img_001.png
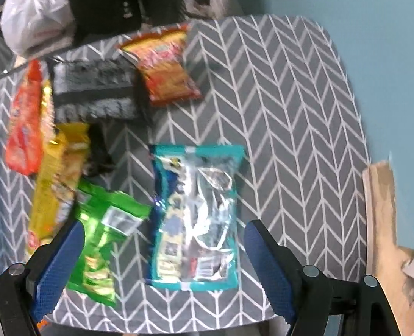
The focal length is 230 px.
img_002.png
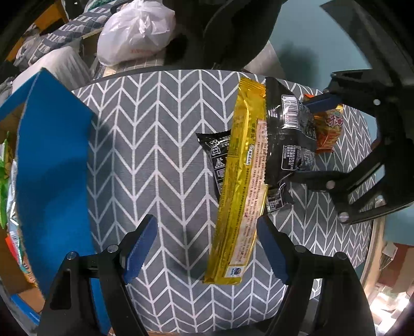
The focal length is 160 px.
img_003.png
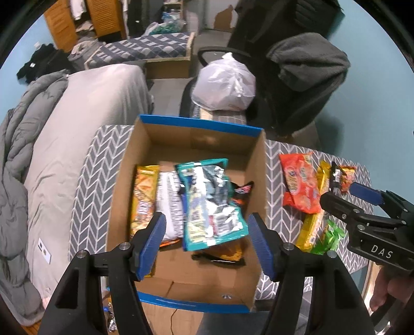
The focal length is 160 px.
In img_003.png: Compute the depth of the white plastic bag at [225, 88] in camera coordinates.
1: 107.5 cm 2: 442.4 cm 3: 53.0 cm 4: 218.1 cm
3

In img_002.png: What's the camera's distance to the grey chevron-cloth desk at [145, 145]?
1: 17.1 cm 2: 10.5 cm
1

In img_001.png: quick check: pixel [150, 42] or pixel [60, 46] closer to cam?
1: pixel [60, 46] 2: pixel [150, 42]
2

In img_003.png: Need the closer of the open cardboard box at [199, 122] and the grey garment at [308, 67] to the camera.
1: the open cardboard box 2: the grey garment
1

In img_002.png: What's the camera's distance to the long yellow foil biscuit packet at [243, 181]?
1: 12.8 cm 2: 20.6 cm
1

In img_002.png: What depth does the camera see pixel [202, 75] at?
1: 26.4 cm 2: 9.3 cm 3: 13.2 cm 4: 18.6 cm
4

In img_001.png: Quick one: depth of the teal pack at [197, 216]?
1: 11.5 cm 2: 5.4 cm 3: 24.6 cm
3

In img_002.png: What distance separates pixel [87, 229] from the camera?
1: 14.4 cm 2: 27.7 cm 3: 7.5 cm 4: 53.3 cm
1

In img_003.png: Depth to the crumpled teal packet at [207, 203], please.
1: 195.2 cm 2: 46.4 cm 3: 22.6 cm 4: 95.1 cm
3

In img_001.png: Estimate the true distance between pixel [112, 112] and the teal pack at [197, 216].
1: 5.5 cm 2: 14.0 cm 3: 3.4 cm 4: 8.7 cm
2

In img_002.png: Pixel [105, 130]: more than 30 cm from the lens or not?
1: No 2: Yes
1

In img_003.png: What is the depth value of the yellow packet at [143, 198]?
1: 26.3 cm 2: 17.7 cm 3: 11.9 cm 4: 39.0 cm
1

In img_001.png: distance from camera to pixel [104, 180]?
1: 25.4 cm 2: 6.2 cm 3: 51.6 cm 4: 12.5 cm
1

